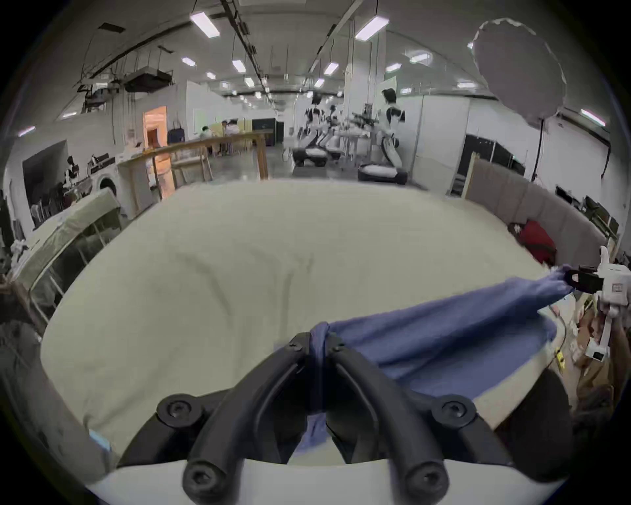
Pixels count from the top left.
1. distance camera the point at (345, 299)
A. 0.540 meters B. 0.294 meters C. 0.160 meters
B.
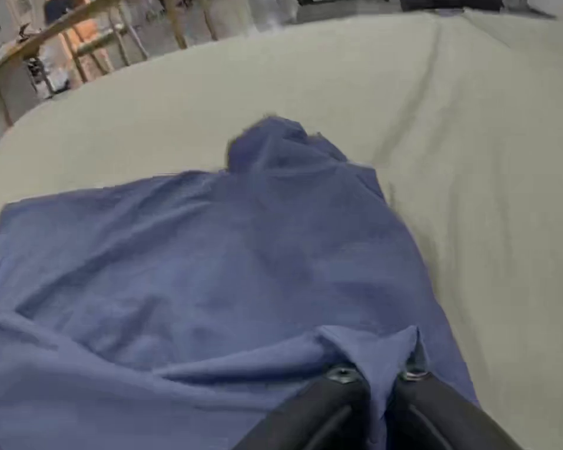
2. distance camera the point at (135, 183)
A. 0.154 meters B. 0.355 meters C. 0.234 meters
B.
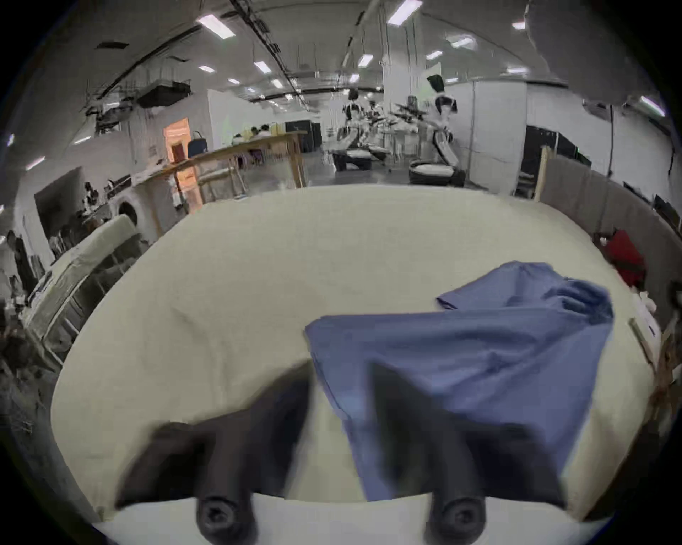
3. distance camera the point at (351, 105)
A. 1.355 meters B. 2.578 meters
B.
